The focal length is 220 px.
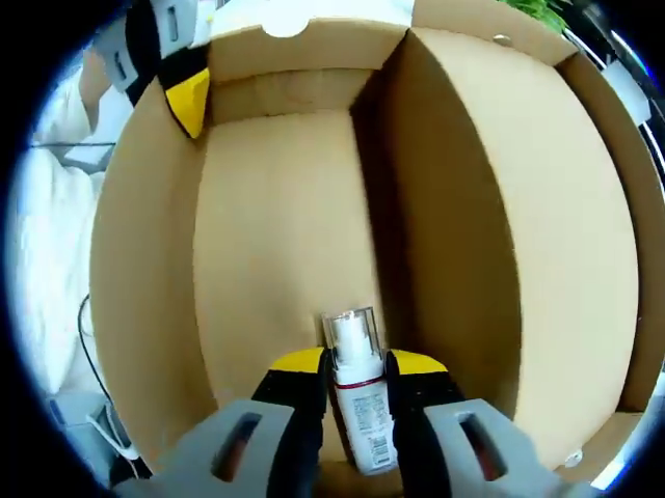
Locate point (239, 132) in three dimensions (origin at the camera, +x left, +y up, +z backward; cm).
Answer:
(9.0, 9.8, -14.2)

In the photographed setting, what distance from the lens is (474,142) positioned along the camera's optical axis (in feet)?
0.215

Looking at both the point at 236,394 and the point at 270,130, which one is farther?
the point at 270,130

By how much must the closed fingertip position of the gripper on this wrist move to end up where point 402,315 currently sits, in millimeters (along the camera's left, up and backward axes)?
(-23, 15, -7)

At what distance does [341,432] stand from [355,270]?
4.59 inches

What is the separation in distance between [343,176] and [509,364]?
145 millimetres

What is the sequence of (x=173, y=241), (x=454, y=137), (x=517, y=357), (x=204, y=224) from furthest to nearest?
(x=204, y=224)
(x=173, y=241)
(x=454, y=137)
(x=517, y=357)

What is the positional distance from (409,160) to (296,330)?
0.124 metres

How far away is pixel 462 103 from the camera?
6.5 cm

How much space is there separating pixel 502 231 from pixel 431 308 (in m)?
0.064

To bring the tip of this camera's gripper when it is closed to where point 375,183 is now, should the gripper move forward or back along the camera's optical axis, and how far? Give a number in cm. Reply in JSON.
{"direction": "forward", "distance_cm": 2.1}

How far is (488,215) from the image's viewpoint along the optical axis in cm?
6.6

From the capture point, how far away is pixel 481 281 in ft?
0.239

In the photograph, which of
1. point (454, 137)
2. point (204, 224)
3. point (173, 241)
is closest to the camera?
point (454, 137)

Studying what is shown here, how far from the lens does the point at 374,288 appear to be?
5.38 inches

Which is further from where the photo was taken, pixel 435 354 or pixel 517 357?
pixel 435 354

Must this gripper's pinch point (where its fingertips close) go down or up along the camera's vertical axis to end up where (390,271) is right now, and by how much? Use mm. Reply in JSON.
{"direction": "up", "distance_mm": 43}

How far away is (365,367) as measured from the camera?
9.7 centimetres

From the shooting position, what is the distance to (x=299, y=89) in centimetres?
12.4

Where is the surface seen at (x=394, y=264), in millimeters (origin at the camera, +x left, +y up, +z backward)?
(-29, -7, -140)

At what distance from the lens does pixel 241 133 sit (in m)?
0.142

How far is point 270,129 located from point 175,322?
15.3cm

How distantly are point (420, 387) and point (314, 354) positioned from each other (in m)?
0.053

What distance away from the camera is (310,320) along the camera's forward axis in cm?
12.8

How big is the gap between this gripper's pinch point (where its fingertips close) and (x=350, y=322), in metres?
0.035

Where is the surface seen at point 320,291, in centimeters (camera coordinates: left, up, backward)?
(1.8, -2.4, -13.2)
